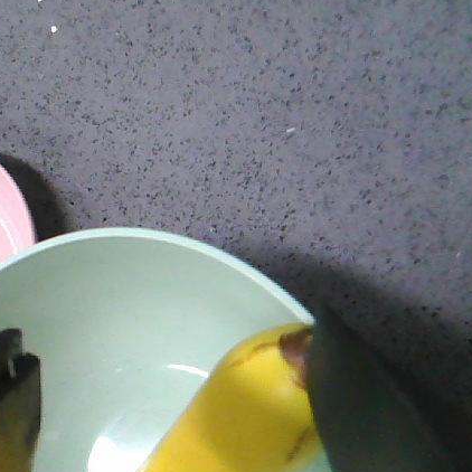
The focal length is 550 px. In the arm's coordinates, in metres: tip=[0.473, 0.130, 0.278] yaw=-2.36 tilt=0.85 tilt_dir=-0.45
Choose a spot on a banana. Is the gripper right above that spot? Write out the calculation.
Banana: pixel (253, 418)
Where the gripper would land: (224, 387)
Offset right in the image ≈ 0.007 m
Offset up in the image ≈ -0.008 m
Image right, in the arm's axes = (cos(yaw), sin(yaw)) = (cos(-2.36), sin(-2.36)) = (-0.710, -0.704)
Image up, in the arm's axes = (-sin(yaw), cos(yaw)) = (0.704, -0.710)
Move = offset right · image right + offset up · image up = 0.007 · (-0.710, -0.704) + (-0.008) · (0.704, -0.710) = (-0.011, 0.001) m
Target = tip + move = (0.473, 0.130) + (-0.011, 0.001) = (0.462, 0.131) m
Distance to move = √((-0.011)² + 0.001²) = 0.011 m
Lined up (within 0.02 m)? 0.011 < 0.02, so yes
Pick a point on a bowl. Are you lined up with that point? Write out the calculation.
Bowl: pixel (105, 294)
Where the gripper would land: (224, 387)
Offset right in the image ≈ -0.062 m
Offset up in the image ≈ 0.046 m
Image right, in the arm's axes = (cos(yaw), sin(yaw)) = (cos(-2.36), sin(-2.36)) = (-0.710, -0.704)
Image up, in the arm's axes = (-sin(yaw), cos(yaw)) = (0.704, -0.710)
Move = offset right · image right + offset up · image up = -0.062 · (-0.710, -0.704) + 0.046 · (0.704, -0.710) = (0.076, 0.011) m
Target = tip + move = (0.473, 0.130) + (0.076, 0.011) = (0.549, 0.141) m
Distance to move = √(0.076² + 0.011²) = 0.077 m
Lined up (within 0.02 m)? 0.077 ≥ 0.02, so no
